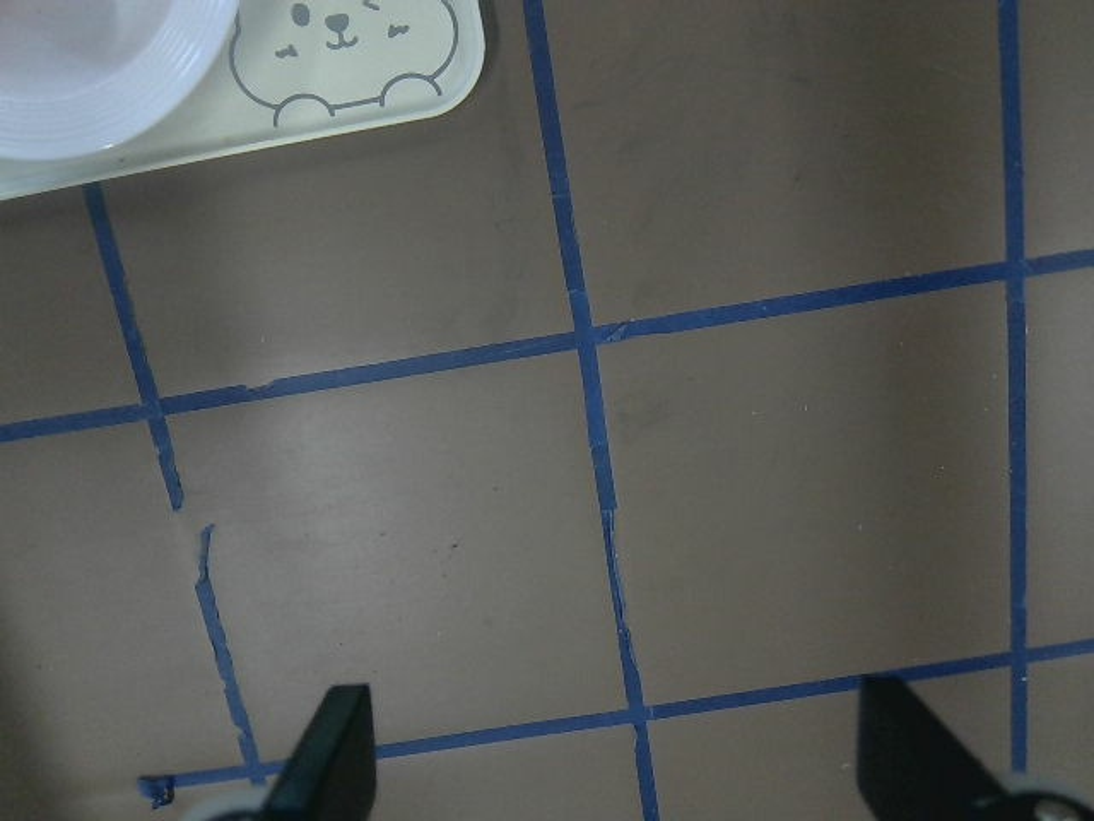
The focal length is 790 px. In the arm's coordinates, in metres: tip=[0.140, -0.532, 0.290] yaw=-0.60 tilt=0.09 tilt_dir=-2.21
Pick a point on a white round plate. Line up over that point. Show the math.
White round plate: pixel (93, 69)
Spot straight below the gripper: (574, 419)
Error right in the image ≈ -0.240 m
Error up in the image ≈ 0.187 m
Image right, in the arm's axes = (cos(yaw), sin(yaw)) = (cos(-0.60), sin(-0.60)) = (0.825, -0.565)
Image up, in the arm's axes = (-sin(yaw), cos(yaw)) = (0.565, 0.825)
Move = error right · image right + error up · image up = -0.240 · (0.825, -0.565) + 0.187 · (0.565, 0.825) = (-0.092, 0.290) m
Target = tip + move = (0.140, -0.532) + (-0.092, 0.290) = (0.048, -0.242) m
Length of the move = √((-0.092)² + 0.290²) = 0.304 m
Lined up already (within 0.02 m)? 0.304 ≥ 0.02, so no
